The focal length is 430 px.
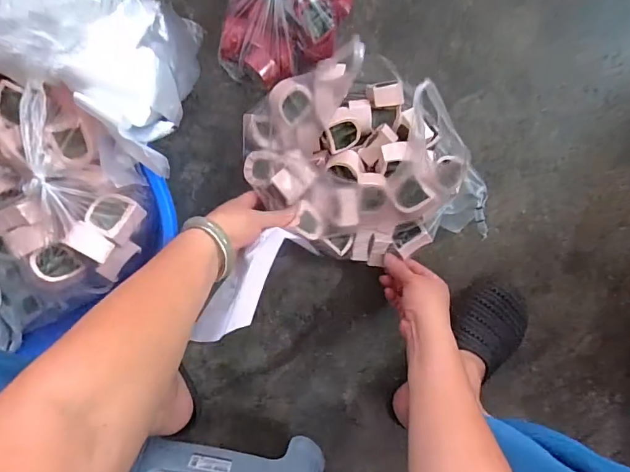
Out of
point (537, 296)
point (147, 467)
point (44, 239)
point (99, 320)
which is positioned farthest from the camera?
point (537, 296)

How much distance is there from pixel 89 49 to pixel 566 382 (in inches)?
29.02

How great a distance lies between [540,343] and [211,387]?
501mm

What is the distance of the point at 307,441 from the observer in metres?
0.652

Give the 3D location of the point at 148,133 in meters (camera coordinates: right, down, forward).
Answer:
(-0.161, -0.099, 0.413)

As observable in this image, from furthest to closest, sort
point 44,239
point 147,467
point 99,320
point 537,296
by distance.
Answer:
point 537,296, point 147,467, point 44,239, point 99,320

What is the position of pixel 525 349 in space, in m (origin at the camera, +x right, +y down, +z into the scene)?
(0.310, 0.167, 0.629)

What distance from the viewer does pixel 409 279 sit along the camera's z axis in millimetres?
523

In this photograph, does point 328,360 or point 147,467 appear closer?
point 147,467

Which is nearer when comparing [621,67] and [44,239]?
[44,239]

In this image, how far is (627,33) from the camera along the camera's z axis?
21.89 inches

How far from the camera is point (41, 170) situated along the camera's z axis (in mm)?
415

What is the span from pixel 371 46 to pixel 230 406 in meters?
0.566

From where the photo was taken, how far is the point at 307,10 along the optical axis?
49.2 cm

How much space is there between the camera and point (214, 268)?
1.389ft

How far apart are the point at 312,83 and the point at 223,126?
150 millimetres

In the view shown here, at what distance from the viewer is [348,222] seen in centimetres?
52.2

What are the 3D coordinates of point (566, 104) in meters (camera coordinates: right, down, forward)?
(0.333, -0.174, 0.566)

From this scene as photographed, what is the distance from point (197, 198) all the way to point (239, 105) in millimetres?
143

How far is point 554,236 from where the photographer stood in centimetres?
60.7

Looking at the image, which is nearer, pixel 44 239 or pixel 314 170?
pixel 44 239

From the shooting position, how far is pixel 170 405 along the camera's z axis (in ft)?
1.861

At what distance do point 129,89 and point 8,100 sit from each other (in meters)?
0.129
